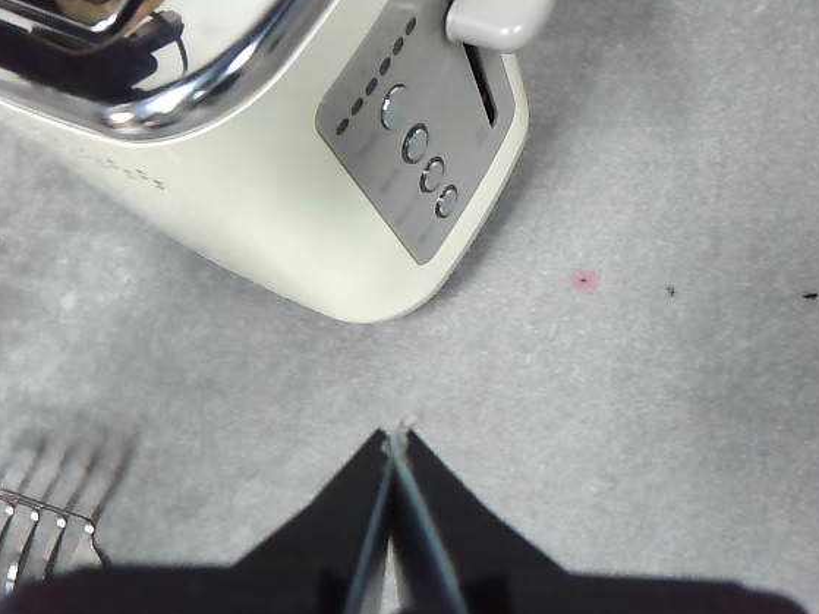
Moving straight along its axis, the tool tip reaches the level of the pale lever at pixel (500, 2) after 10.2cm.
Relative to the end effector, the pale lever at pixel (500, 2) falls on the right.
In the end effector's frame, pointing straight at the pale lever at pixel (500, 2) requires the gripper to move up.
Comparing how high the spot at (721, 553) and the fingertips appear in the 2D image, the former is lower.
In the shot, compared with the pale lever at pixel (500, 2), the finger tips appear lower.
